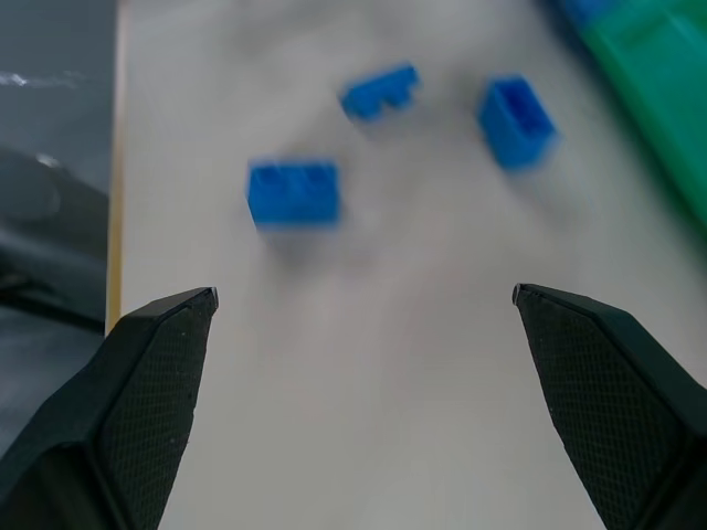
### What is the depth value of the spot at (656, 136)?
Estimated at 16.1 centimetres.

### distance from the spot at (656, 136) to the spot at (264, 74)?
It's about 17.3 centimetres.

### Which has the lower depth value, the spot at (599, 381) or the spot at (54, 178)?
That would be the spot at (599, 381).

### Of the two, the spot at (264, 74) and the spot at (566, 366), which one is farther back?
The spot at (264, 74) is further.

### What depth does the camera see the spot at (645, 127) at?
I'd estimate 16.5 centimetres.

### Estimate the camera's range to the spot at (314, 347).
Depth: 15.3 centimetres.

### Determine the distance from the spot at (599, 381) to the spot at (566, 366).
That's roughly 1.0 centimetres.

